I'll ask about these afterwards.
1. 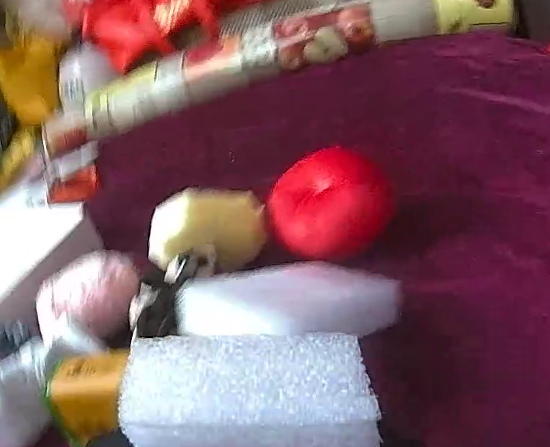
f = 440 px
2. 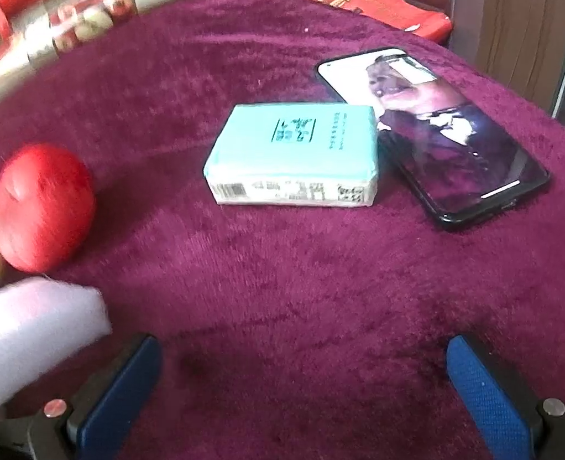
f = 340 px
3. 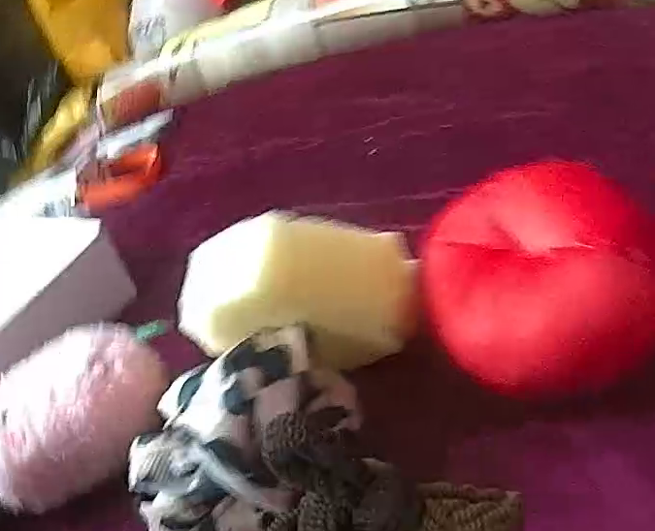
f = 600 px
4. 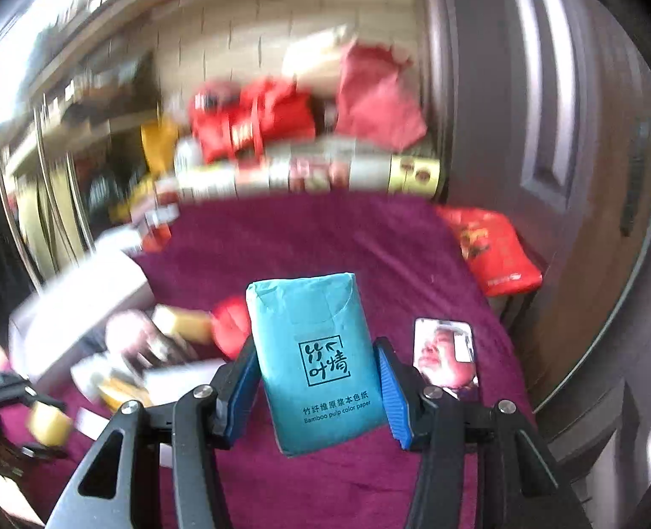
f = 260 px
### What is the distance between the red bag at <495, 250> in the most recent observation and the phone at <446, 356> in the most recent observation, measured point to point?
47.3 centimetres

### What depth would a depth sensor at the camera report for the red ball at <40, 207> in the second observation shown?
12.2 centimetres

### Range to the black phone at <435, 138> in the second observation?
14.9 centimetres

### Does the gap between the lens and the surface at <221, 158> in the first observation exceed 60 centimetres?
no

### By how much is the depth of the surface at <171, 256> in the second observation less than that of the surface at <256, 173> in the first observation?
24.5 centimetres

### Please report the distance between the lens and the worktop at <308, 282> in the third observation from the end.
12.3 centimetres

